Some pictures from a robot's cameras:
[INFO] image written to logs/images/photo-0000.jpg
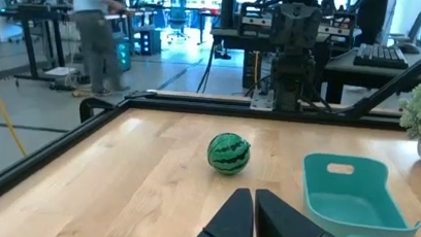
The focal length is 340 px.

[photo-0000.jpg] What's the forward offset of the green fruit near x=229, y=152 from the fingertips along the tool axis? 0.336 m forward.
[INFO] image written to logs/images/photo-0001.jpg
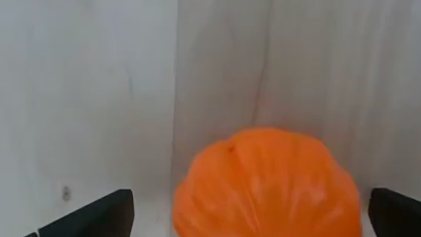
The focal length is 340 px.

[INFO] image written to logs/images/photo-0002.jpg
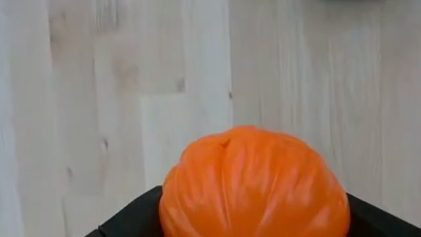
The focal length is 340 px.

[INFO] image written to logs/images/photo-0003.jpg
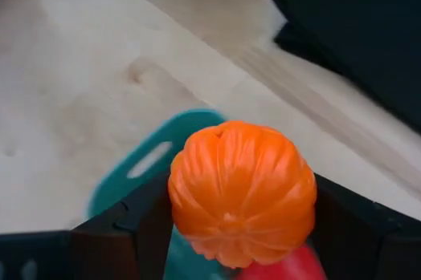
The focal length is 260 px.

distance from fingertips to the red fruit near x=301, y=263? Approximately 0.063 m.
